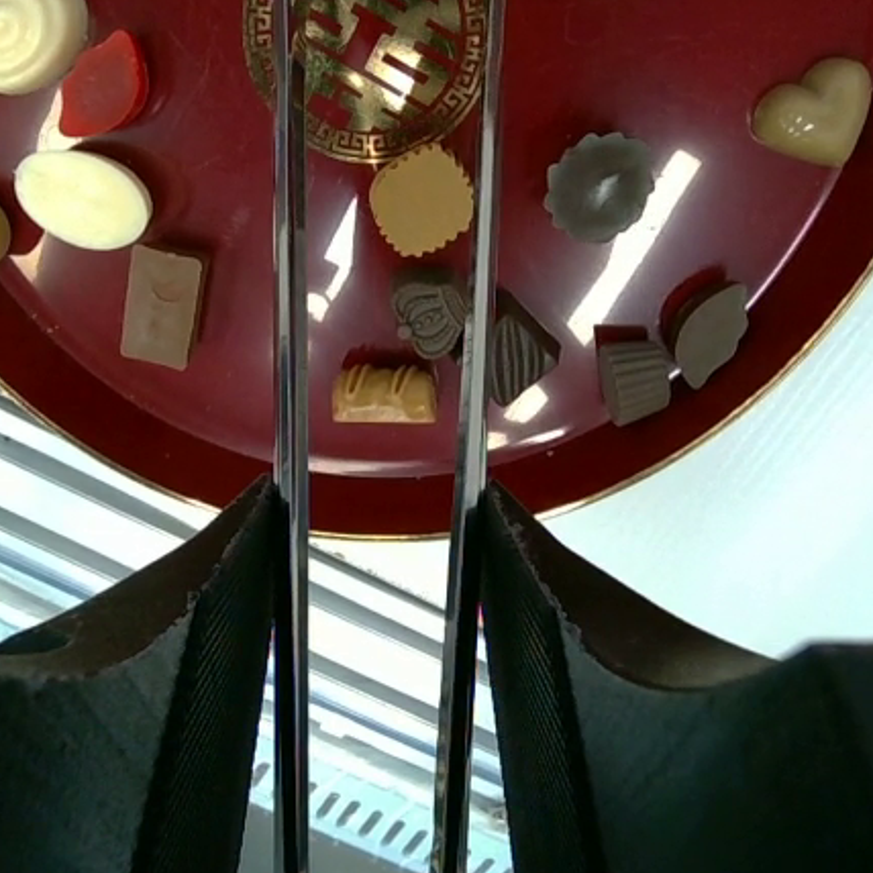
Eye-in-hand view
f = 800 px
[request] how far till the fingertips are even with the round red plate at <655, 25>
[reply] 13.3 centimetres.
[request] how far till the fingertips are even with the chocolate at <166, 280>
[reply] 9.5 centimetres.
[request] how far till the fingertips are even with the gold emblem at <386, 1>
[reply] 13.9 centimetres.
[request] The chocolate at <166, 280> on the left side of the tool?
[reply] Yes.
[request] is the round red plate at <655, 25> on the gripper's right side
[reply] Yes.
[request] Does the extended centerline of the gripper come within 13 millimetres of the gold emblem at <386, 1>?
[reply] No.
